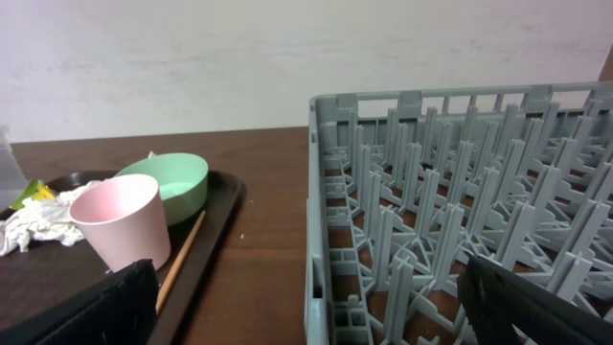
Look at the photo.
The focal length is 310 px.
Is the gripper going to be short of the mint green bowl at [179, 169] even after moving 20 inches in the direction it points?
No
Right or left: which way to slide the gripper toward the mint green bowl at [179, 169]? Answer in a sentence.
Relative to my fingers, the mint green bowl at [179, 169] is on my left.
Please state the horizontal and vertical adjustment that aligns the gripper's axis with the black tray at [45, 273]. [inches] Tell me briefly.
Move 10.5 inches to the left and 6.2 inches down.
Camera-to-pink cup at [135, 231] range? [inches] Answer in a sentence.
The camera is separated from the pink cup at [135, 231] by 10.5 inches.
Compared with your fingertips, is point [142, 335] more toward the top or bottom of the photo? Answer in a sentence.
Point [142, 335] is closer to the bottom edge than the fingertips.
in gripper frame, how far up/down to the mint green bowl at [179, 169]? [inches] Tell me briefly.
Move the gripper 4.2 inches down.
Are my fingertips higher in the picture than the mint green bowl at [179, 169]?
No.
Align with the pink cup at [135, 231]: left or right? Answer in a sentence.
With respect to the fingers, the pink cup at [135, 231] is located on the left.
